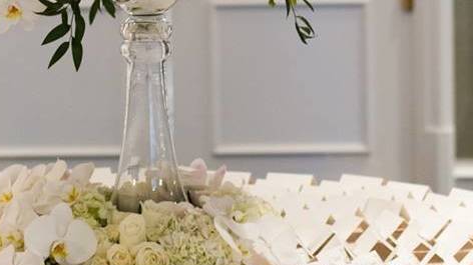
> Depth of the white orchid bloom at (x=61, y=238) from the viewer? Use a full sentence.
The white orchid bloom at (x=61, y=238) lies at roughly 8 ft from the camera.
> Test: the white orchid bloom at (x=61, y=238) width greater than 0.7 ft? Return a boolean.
false
